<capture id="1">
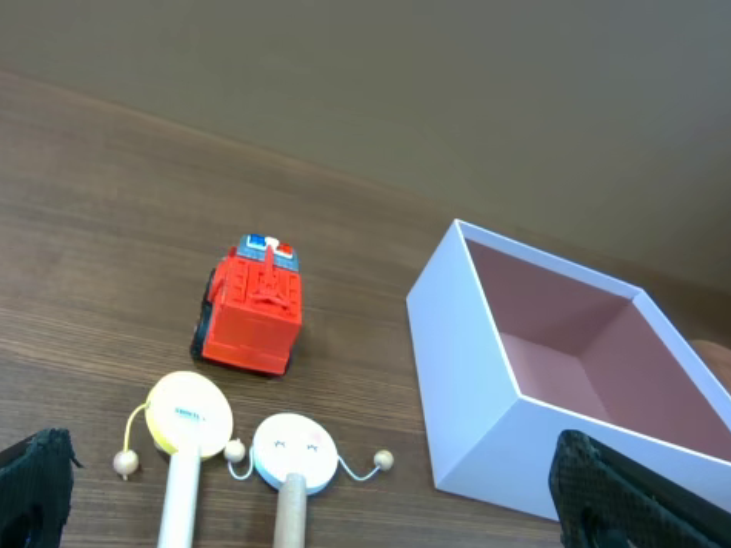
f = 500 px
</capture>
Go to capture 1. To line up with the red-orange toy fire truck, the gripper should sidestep left.
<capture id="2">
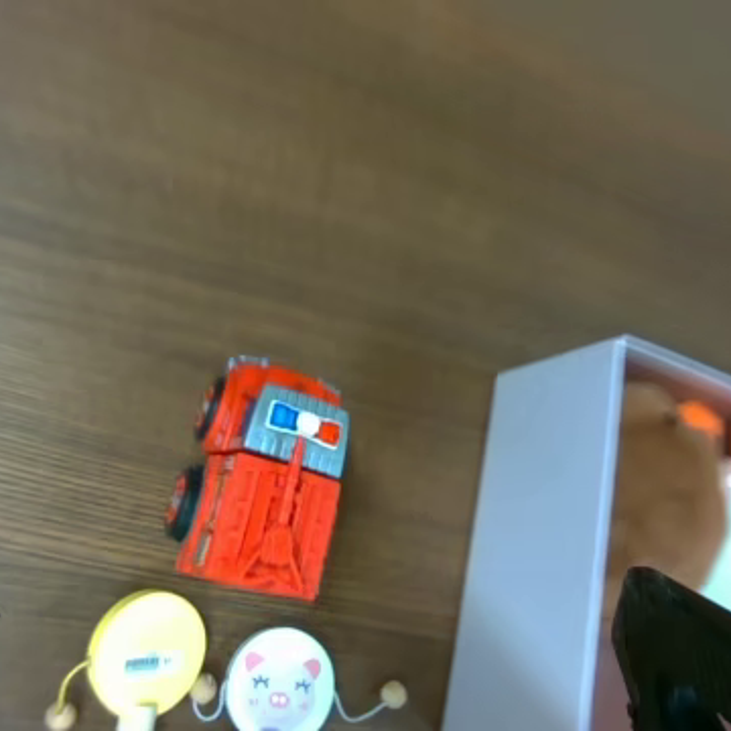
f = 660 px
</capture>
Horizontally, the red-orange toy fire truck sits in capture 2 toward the left.
